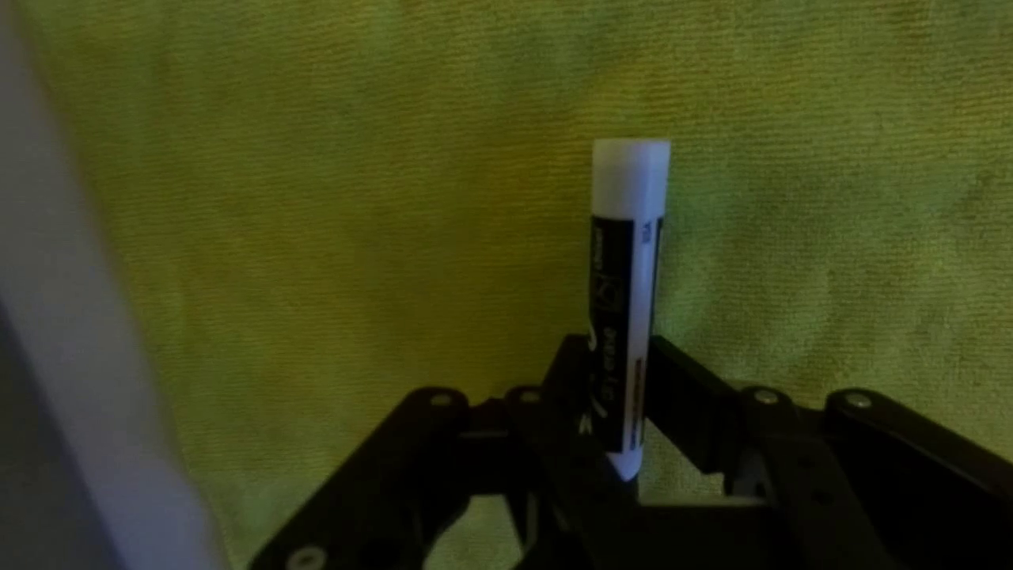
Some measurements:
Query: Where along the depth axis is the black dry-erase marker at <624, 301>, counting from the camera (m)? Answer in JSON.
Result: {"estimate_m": 0.147}
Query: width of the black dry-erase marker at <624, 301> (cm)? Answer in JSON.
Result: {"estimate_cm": 1.7}
